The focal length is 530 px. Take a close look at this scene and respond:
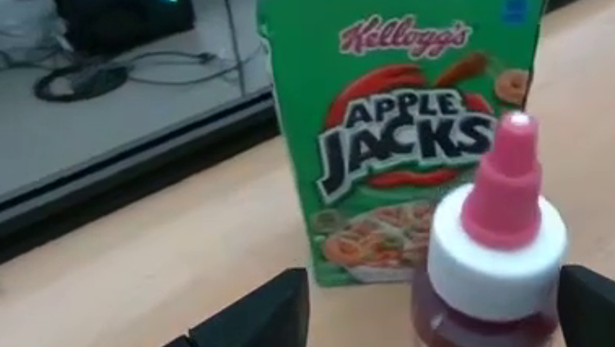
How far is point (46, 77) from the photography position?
2.106 meters

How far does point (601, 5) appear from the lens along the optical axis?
375mm

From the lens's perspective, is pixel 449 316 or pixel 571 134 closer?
pixel 449 316

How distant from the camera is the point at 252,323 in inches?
3.12

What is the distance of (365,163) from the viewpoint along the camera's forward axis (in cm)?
17.0

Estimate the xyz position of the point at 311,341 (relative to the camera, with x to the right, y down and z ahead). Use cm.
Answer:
(0.2, 6.2, 19.5)

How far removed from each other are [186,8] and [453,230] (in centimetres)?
239.9

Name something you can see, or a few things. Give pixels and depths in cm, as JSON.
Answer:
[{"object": "small red bottle", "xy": [488, 321], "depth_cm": 10.4}, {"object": "green carton", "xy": [402, 106], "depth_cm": 15.6}]

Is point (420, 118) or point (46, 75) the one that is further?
point (46, 75)

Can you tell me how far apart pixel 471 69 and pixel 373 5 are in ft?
0.109

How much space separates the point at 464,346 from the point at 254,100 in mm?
207

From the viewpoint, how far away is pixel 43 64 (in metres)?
2.189

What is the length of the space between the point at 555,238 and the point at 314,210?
9.9 cm

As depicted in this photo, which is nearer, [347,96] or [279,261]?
[347,96]

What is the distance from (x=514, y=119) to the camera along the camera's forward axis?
8.9 cm

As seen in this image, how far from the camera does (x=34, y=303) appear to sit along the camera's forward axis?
0.226 meters

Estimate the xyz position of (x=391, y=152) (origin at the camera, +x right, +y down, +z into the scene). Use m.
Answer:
(0.027, -0.007, 0.166)

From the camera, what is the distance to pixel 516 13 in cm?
13.3
